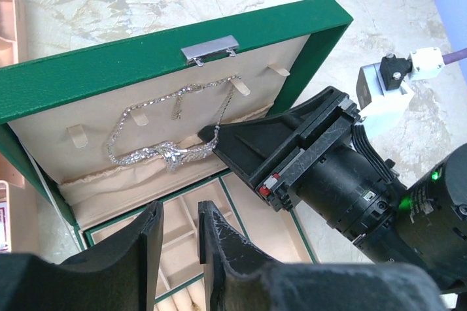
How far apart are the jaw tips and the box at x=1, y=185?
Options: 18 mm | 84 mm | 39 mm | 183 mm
183 mm

